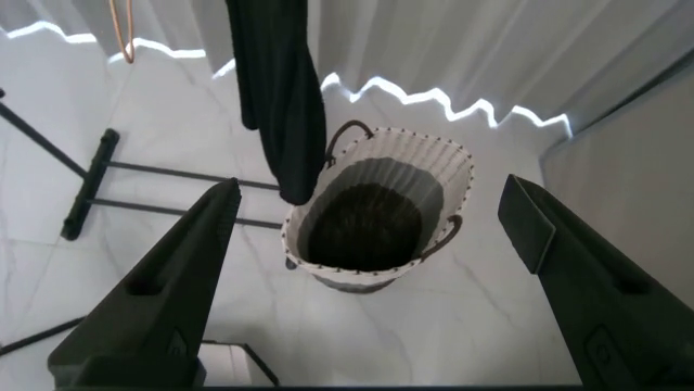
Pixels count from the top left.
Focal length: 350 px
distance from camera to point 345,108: 1438 mm
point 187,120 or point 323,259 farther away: point 187,120
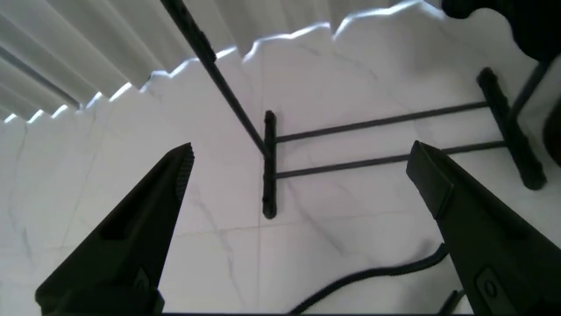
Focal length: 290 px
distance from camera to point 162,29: 1245 mm
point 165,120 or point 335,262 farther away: point 165,120
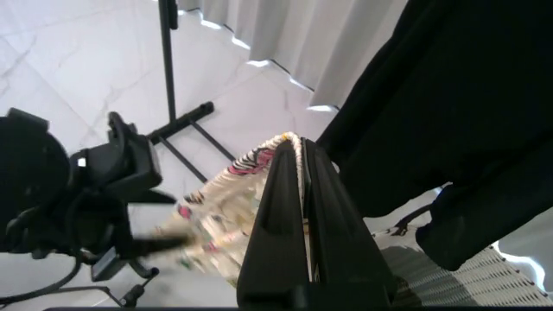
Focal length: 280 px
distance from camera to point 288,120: 1285 mm
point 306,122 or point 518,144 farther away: point 306,122
